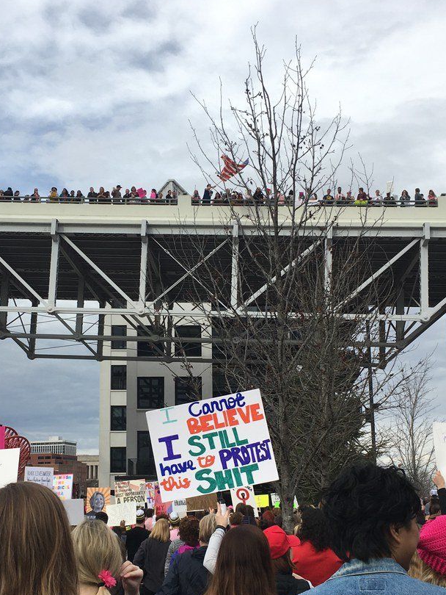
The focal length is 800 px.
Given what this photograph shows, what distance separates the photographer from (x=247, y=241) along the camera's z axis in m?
13.7

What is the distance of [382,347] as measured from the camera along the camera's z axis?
26.9m

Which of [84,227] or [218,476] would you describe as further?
[84,227]

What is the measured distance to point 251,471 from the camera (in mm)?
8220

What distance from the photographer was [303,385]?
472 inches

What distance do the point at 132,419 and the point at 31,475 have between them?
160 feet

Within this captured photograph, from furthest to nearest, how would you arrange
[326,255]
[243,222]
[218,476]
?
[243,222], [326,255], [218,476]

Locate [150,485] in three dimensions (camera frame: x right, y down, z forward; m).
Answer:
(-2.51, 6.56, 27.50)

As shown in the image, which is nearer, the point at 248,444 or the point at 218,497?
the point at 248,444

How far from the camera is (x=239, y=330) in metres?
12.9

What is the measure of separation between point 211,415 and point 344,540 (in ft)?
19.1

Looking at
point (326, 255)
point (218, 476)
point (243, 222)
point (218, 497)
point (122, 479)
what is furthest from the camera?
point (122, 479)

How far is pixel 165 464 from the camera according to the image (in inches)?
326

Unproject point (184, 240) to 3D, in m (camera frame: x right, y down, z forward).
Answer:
(-1.47, -2.13, 30.61)

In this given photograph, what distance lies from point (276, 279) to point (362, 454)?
674 inches

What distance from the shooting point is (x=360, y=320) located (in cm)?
1554

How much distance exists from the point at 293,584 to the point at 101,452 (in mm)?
59328

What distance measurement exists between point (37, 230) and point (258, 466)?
2300 centimetres

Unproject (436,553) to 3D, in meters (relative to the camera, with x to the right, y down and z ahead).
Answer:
(0.84, 1.01, 3.16)

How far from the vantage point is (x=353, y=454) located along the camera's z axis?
2520cm

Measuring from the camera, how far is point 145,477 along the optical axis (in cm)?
5733

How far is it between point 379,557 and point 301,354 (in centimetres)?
1059

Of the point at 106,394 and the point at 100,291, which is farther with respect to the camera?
the point at 106,394
